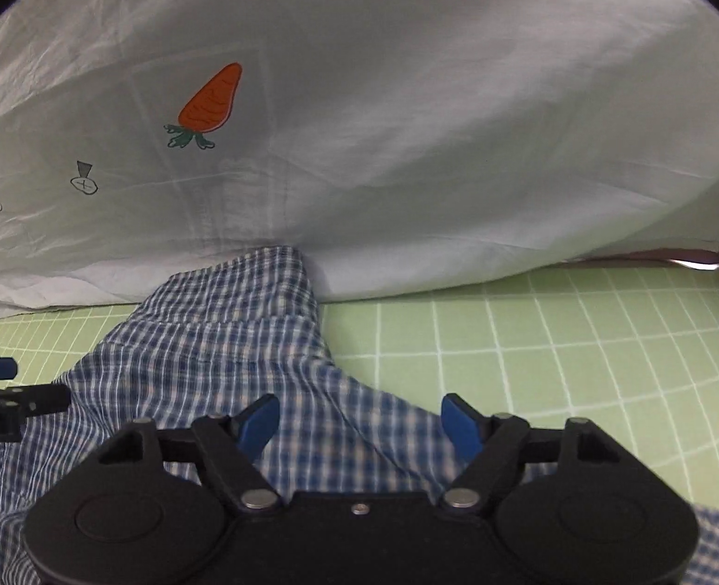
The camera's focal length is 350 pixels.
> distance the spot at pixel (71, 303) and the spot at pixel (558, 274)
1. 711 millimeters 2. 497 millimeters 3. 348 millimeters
2. 497 millimeters
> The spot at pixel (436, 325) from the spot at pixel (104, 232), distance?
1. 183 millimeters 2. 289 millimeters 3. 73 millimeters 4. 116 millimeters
2. 289 millimeters
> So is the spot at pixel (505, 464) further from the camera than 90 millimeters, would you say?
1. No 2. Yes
1. No
